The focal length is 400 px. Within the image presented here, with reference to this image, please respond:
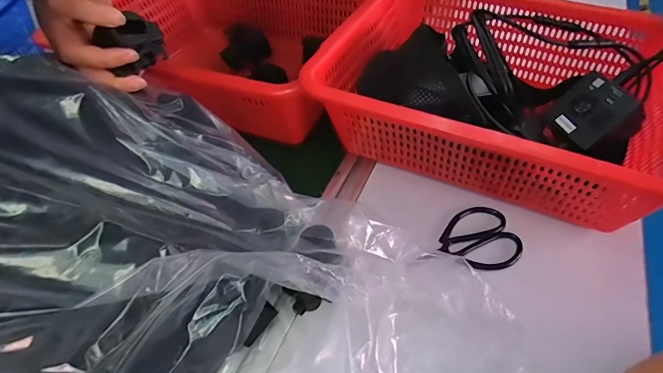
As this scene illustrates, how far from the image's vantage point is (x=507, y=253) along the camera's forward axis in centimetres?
38.7

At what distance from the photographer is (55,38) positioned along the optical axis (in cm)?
36.0

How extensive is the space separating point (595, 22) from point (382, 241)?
1.312 ft

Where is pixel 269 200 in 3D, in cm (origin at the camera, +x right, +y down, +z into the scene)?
(-5.3, 1.3, 35.1)

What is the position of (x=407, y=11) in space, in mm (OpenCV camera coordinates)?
(112, -251, 563)

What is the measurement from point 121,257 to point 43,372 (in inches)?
3.15

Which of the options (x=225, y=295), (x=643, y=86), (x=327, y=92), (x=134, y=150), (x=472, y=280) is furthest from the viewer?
(x=643, y=86)

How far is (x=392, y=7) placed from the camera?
549 mm

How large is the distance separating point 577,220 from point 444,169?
0.145 meters

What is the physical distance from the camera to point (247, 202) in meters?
0.341

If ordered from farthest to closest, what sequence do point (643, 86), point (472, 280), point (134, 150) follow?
1. point (643, 86)
2. point (472, 280)
3. point (134, 150)

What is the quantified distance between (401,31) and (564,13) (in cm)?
21.8

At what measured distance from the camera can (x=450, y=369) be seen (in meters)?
0.320

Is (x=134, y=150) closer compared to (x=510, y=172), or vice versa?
(x=134, y=150)

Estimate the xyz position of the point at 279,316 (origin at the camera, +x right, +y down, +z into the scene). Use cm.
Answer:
(-4.7, 12.0, 37.0)

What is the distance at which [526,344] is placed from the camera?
331mm

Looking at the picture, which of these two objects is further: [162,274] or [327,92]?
[327,92]

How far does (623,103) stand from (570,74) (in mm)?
120

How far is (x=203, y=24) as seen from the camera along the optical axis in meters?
0.741

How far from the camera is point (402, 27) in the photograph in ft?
1.892

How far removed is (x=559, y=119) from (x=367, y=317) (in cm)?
31.9

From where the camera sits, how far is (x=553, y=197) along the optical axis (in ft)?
1.244

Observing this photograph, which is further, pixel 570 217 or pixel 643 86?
pixel 643 86
